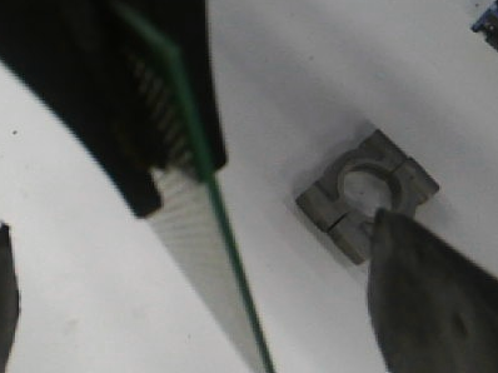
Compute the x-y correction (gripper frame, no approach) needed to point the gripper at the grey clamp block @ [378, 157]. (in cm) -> Right 8.5 centimetres and down 4.9 centimetres
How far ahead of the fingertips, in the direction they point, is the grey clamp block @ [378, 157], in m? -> 0.147 metres
